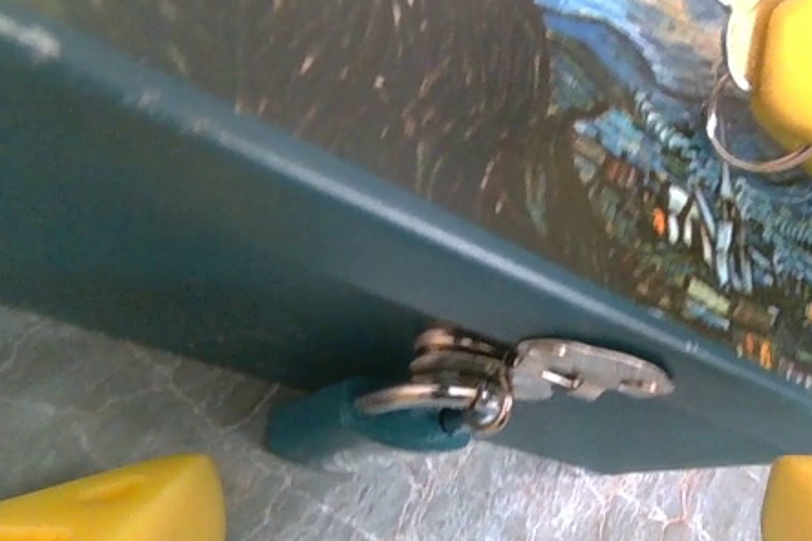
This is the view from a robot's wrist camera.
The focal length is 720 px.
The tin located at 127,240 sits 0.054 m from the gripper's fingertips.
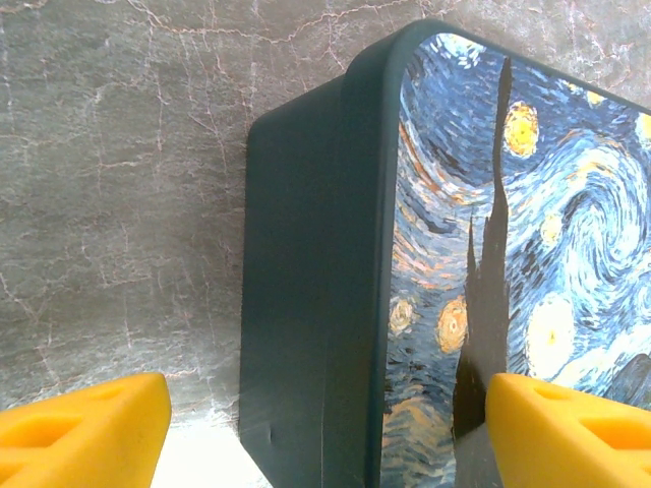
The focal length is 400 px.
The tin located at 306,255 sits 0.032 m from the gripper's fingertips.
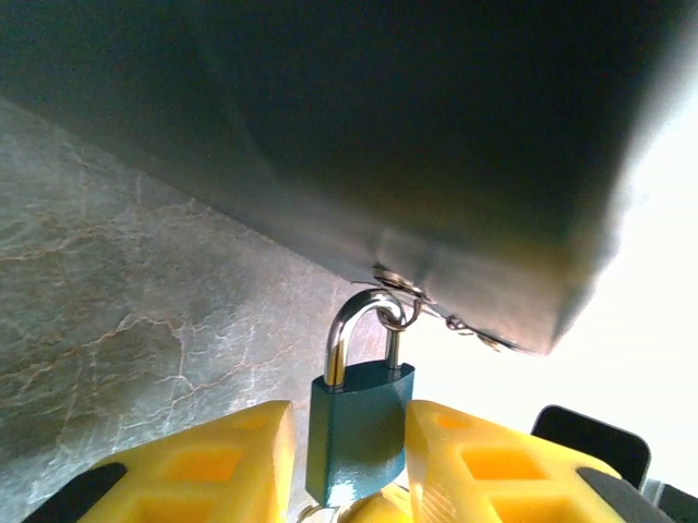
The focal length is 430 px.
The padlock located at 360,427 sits 0.003 m from the gripper's fingertips.
